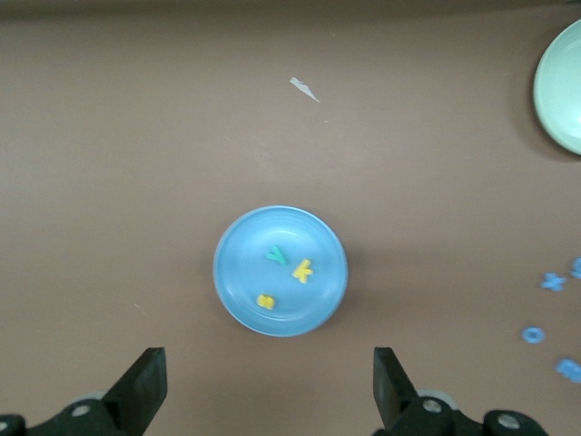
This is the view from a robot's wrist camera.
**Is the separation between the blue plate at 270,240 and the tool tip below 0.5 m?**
yes

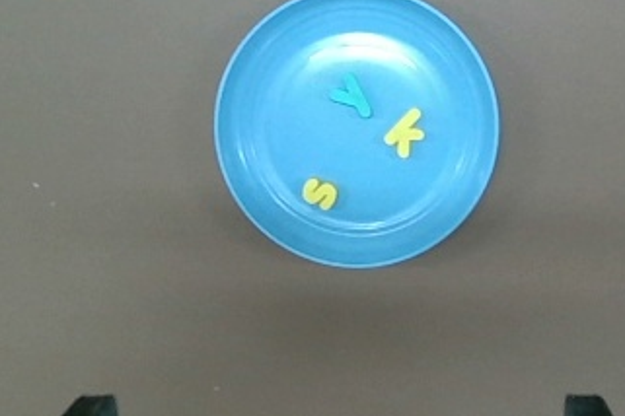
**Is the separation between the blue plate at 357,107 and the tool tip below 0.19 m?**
no

